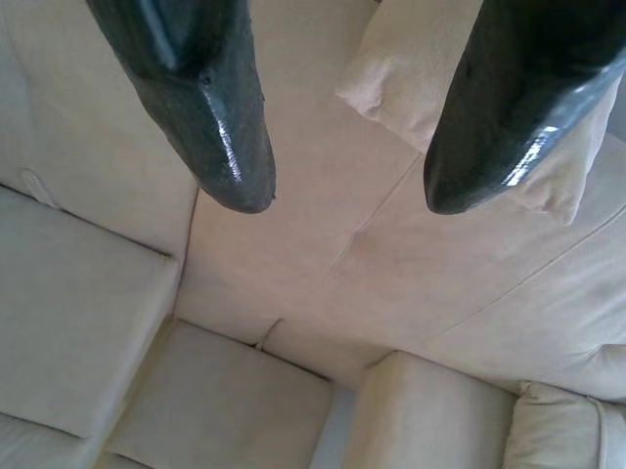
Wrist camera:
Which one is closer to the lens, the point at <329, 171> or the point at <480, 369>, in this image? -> the point at <329, 171>
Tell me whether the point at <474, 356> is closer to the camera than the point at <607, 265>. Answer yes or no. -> no
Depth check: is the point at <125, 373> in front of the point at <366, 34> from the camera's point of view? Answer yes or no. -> no
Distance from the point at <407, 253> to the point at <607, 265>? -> 303 mm
